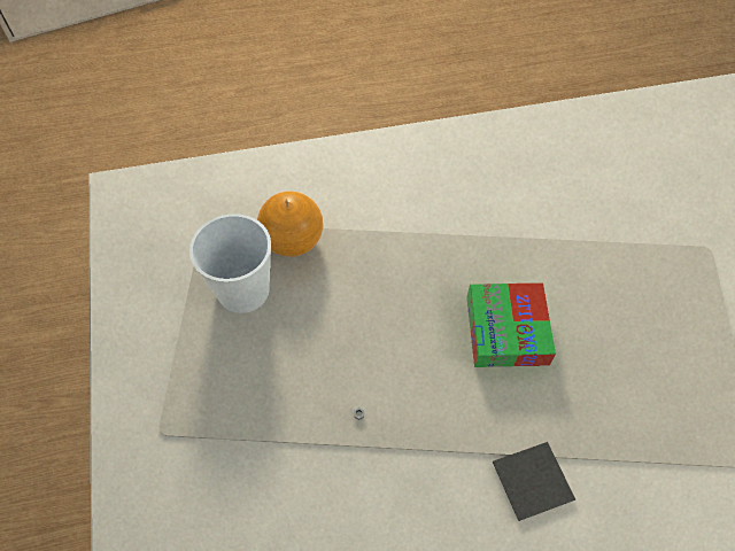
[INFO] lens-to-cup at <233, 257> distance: 729 mm.
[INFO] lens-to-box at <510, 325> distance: 685 mm.
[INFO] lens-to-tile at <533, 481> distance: 633 mm.
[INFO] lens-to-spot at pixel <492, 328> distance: 683 mm.
